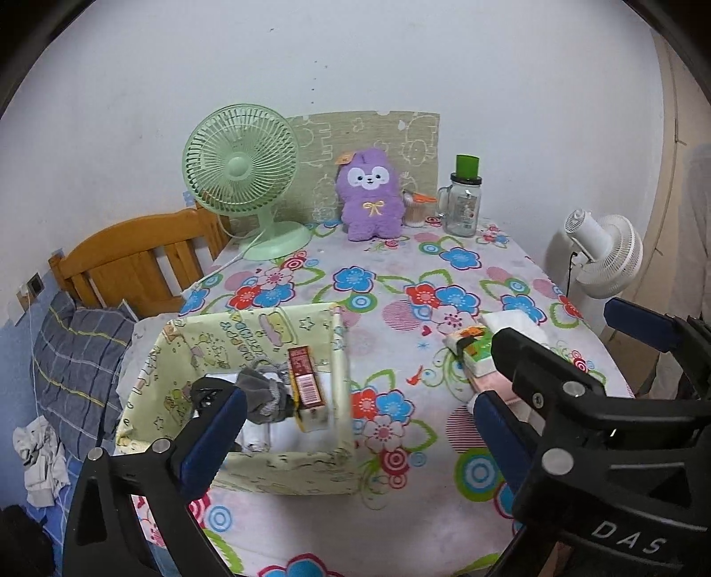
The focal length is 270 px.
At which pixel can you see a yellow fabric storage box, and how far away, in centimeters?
(266,465), 14.2 centimeters

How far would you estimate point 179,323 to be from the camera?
251 millimetres

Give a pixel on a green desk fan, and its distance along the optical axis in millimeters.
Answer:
[242, 173], 386 millimeters

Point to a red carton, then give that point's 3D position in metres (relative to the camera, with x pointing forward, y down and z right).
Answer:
[305,377], at (0.238, 0.061, -0.048)

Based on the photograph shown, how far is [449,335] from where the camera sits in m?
0.323

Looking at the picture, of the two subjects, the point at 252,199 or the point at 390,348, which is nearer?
the point at 390,348

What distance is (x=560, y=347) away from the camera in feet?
1.027

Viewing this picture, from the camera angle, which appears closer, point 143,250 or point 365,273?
point 365,273

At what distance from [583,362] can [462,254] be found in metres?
0.319

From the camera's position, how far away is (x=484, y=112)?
19.87 inches

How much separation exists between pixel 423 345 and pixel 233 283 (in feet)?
1.190

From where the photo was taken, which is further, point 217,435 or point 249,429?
point 249,429

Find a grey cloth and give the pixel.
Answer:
[262, 394]

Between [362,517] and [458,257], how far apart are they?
471mm

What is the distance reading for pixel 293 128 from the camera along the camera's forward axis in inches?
20.79

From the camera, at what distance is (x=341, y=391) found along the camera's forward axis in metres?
0.183

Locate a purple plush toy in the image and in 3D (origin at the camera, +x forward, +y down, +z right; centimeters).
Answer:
(371,195), at (53.9, -24.2, 2.7)

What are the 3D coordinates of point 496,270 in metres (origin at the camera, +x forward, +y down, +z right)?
(0.470, -0.076, 0.262)

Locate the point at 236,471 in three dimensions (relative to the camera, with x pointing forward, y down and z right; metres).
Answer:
(0.151, 0.111, -0.084)

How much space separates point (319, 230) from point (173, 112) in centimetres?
53.4

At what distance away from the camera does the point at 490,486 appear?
0.636ft

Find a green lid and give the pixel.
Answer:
(467, 166)

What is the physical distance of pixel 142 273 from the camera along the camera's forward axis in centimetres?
68.7
